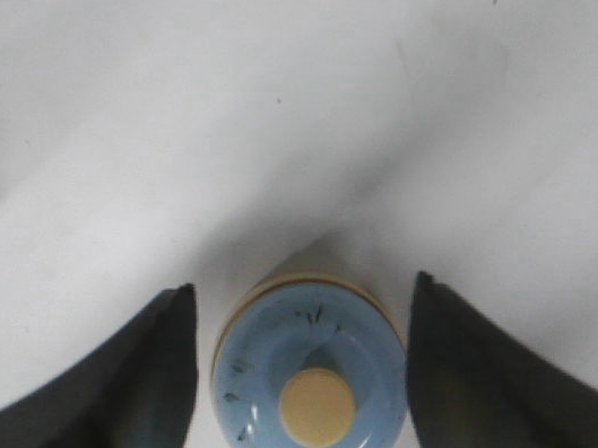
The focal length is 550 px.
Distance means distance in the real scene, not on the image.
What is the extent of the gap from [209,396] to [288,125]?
9.3cm

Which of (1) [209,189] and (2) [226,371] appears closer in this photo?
(2) [226,371]

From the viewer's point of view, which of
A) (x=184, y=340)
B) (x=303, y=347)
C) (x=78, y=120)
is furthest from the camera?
(x=78, y=120)

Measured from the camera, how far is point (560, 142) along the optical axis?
7.31 inches

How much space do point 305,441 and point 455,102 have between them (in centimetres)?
11.6

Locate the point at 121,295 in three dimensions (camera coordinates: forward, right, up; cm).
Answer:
(18.7, -5.9, -2.4)

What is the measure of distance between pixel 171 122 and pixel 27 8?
0.200 feet

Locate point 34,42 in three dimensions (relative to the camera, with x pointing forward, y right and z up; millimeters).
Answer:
(184, -88, 61)

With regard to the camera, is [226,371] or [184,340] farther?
[226,371]

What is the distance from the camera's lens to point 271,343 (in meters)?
0.156

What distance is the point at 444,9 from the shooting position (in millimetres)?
185

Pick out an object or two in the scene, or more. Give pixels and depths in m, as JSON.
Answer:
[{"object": "bell", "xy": [310, 394], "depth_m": 0.144}]

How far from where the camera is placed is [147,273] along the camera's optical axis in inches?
7.34

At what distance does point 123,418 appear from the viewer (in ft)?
0.280

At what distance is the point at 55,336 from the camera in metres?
0.187

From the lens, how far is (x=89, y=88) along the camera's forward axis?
185 mm

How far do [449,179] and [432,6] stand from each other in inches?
2.33

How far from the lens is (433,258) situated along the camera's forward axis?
0.611ft
